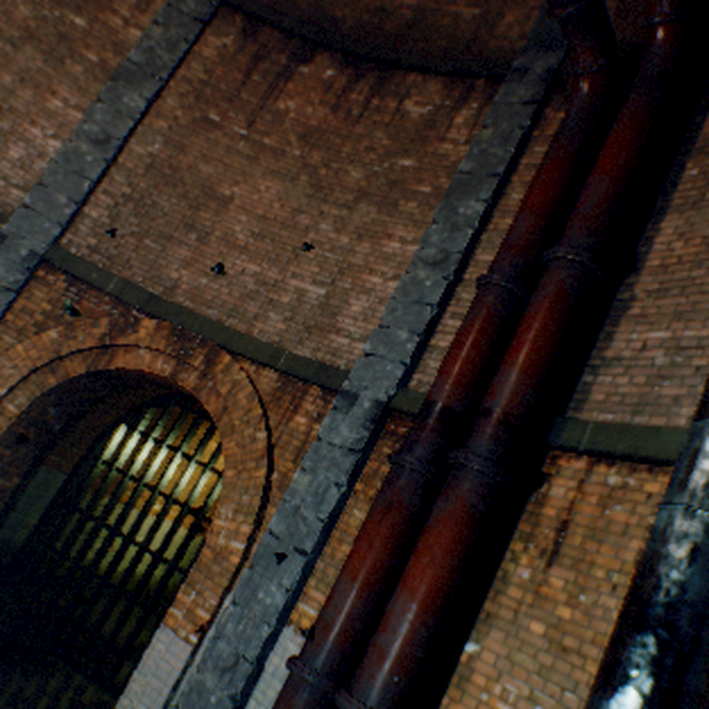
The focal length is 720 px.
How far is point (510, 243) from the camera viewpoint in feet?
24.7

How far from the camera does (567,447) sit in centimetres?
632

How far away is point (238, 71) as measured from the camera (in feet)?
36.3

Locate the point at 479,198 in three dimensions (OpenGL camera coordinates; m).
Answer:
(1.50, 1.91, -8.85)

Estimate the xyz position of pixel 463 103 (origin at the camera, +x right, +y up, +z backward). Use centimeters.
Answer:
(150, 352, -1010)

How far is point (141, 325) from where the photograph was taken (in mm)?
9634

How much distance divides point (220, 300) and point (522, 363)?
15.7 ft

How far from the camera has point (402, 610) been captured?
5.83m

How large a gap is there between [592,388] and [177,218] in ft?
20.9

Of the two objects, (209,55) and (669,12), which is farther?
(209,55)

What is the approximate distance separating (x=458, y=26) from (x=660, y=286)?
602 centimetres

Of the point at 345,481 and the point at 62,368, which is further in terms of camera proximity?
the point at 62,368

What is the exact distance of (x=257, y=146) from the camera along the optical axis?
10.6 metres

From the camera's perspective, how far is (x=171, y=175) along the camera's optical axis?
34.4 feet

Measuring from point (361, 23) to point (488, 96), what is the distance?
2.67m

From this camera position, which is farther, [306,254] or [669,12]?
[306,254]

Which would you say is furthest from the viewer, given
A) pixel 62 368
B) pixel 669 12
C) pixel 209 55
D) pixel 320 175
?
pixel 209 55

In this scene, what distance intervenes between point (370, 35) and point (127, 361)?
20.3 feet

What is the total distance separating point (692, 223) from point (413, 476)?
351 cm

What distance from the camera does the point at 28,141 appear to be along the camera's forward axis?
1023cm

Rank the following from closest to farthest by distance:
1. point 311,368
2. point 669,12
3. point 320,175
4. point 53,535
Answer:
1. point 669,12
2. point 311,368
3. point 320,175
4. point 53,535

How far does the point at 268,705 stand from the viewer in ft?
23.2

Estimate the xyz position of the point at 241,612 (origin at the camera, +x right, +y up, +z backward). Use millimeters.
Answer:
(-1194, -2676, -7551)
